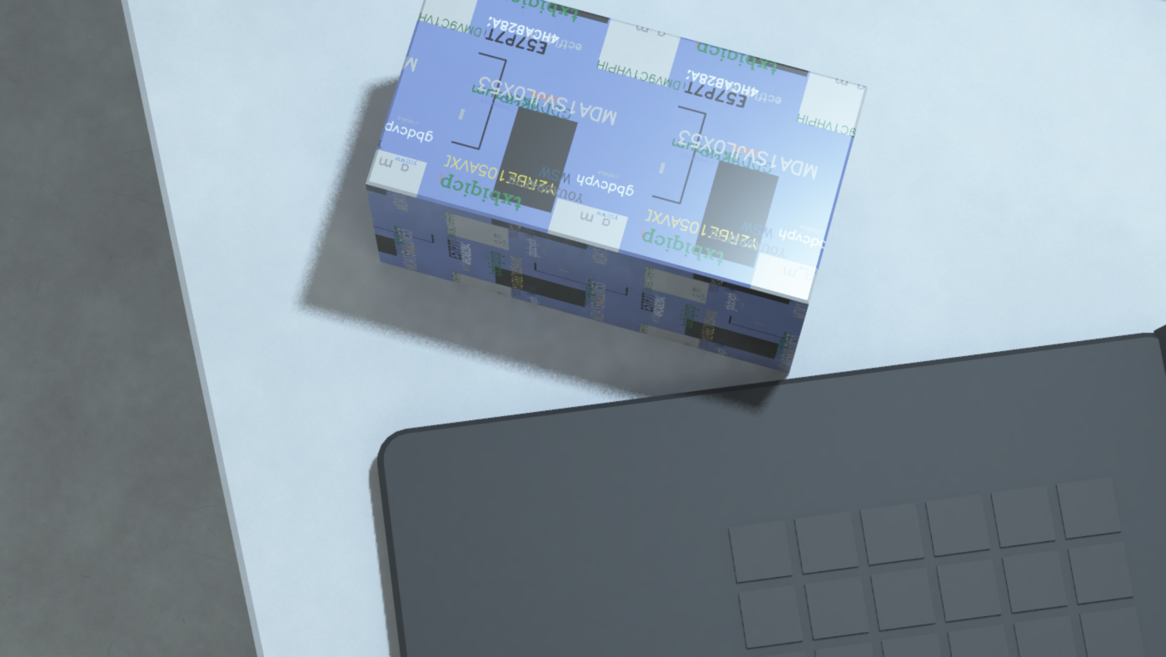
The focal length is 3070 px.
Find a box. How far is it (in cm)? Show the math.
Location: (613, 173)
Endpoints: (389, 110), (828, 230)
Size in the image = sqrt((828 - 389)**2 + (230 - 110)**2) = 455 px
Physical size ~ 12.5 cm
Depth = focal length * physical size / size in the image = 3070 * 12.5 / 455 = 84.3 cm
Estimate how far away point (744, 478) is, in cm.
88.2
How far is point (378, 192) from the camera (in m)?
0.84
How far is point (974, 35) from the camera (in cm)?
93.1
